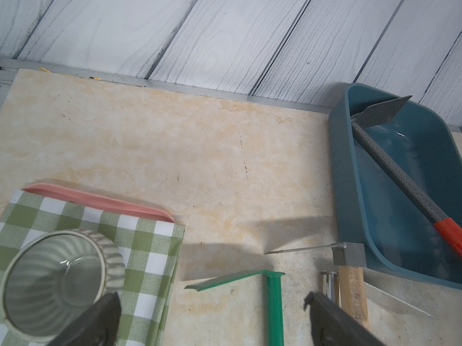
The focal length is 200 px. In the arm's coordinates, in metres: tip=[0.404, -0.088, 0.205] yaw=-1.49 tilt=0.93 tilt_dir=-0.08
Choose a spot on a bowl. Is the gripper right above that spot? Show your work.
Bowl: pixel (59, 284)
Going straight down, the gripper lands at: (176, 290)
Error right in the image ~ -0.140 m
Error up in the image ~ 0.006 m
Image right, in the arm's axes = (cos(yaw), sin(yaw)) = (cos(-1.49), sin(-1.49)) = (0.081, -0.997)
Image up, in the arm's axes = (-sin(yaw), cos(yaw)) = (0.997, 0.081)
Move = error right * image right + error up * image up = -0.140 * (0.081, -0.997) + 0.006 * (0.997, 0.081) = (-0.005, 0.140) m
Target = tip + move = (0.404, -0.088) + (-0.005, 0.140) = (0.399, 0.052) m
Distance to move = sqrt((-0.005)**2 + 0.140**2) = 0.140 m
Lined up (within 0.02 m)? 0.140 >= 0.02, so no
